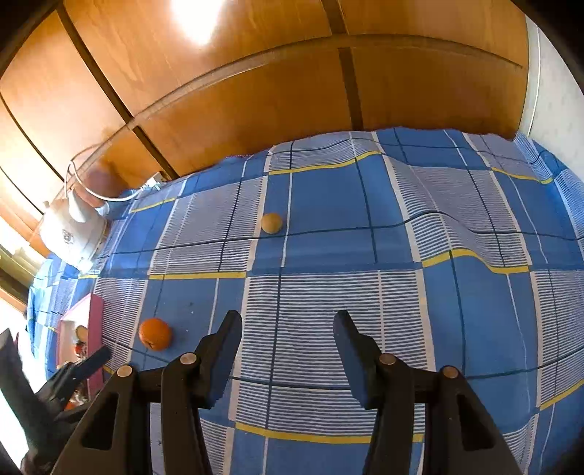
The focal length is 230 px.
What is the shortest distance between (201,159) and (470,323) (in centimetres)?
48.3

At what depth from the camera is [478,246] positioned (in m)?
0.167

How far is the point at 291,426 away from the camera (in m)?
0.149

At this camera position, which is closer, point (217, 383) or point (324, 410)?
point (217, 383)

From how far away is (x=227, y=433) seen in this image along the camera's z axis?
15.7 cm

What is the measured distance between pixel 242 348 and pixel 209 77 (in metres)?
0.375

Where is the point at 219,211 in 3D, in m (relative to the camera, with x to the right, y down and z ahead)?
(-0.096, -0.062, 0.306)

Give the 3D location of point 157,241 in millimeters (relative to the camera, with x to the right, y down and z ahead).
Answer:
(-211, -23, 320)

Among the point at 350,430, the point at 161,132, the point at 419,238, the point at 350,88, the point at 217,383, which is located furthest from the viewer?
the point at 161,132

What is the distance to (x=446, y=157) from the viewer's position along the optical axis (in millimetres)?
240

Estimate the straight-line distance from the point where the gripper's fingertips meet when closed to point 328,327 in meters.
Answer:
0.073

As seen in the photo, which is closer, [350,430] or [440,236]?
[350,430]

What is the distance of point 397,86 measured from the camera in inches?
9.59

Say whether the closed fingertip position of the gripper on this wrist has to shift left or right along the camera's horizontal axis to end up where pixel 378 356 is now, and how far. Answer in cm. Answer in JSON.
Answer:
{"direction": "right", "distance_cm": 3.4}

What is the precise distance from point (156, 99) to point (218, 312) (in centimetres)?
36.5

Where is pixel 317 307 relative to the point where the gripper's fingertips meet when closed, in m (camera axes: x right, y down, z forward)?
(0.026, 0.011, 0.071)

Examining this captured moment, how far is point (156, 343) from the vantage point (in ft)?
0.657

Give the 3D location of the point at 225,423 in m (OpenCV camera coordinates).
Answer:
(-0.059, 0.159, 0.163)

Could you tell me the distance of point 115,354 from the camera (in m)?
0.234

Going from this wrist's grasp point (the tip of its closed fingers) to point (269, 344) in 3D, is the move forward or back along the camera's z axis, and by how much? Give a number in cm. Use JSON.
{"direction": "forward", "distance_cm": 6.6}

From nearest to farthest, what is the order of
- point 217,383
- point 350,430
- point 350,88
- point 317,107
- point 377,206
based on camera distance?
point 217,383
point 350,430
point 377,206
point 350,88
point 317,107

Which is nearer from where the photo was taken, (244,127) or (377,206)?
(377,206)

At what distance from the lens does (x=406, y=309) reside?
0.575 feet

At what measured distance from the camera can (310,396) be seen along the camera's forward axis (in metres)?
0.161

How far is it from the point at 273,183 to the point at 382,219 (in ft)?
0.514

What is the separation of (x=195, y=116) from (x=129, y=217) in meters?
0.257

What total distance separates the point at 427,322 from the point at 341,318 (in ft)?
0.373
